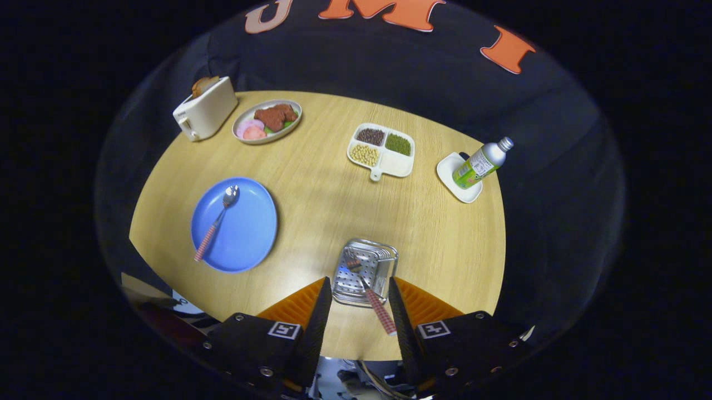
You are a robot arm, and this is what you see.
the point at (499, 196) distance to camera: 42.8cm
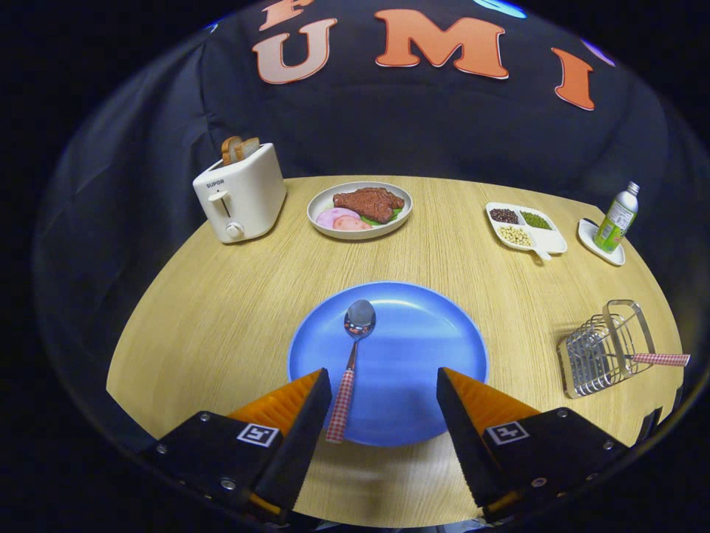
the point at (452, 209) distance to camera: 46.1cm
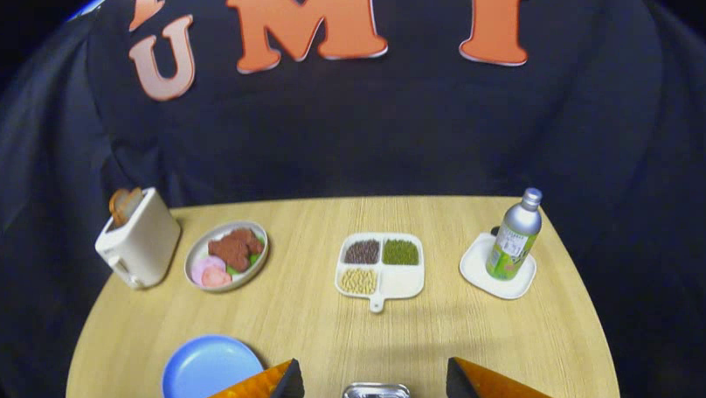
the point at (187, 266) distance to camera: 53.2cm
